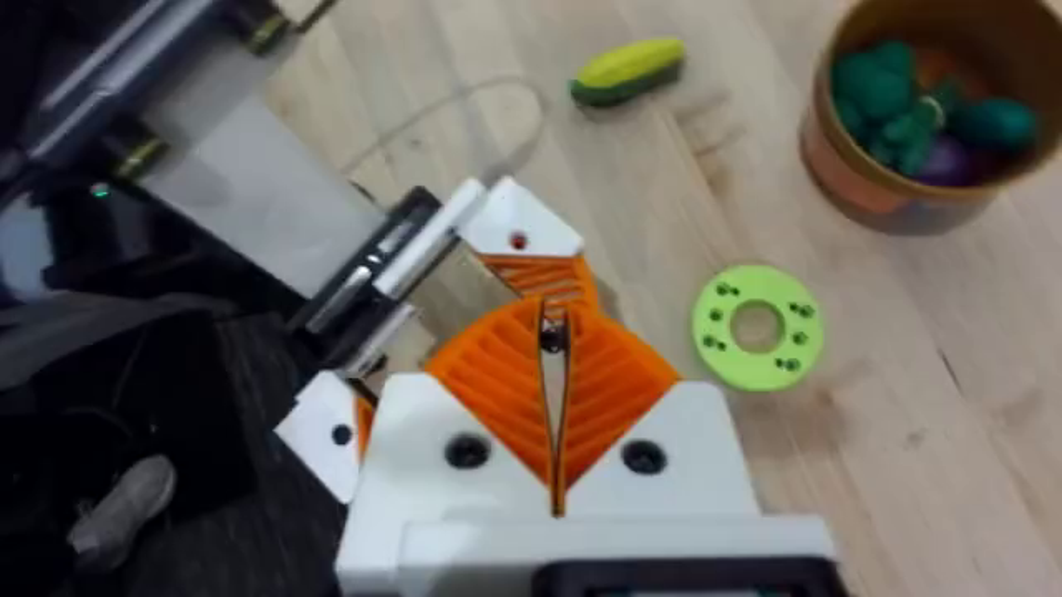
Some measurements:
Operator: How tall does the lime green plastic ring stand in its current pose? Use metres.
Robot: 0.018m
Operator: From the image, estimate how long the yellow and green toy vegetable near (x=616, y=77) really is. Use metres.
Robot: 0.088m
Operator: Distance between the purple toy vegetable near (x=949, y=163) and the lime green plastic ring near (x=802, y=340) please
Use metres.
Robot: 0.144m
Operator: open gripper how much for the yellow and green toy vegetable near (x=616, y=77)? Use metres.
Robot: 0.035m
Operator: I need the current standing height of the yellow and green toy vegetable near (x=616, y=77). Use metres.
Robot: 0.032m
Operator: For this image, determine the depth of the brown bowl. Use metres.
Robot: 0.368m
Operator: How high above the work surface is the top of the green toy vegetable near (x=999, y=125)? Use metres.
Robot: 0.064m
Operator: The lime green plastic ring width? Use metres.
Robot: 0.087m
